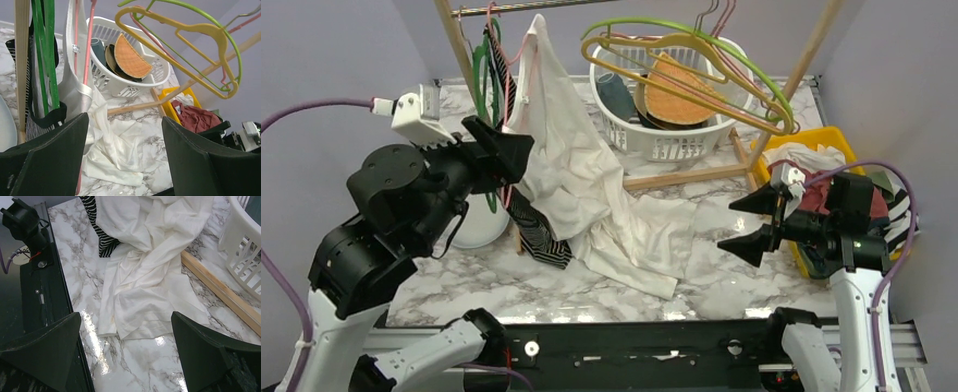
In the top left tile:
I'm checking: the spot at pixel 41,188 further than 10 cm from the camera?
No
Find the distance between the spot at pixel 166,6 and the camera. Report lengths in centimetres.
73 cm
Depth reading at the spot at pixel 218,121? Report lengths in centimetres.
78 cm
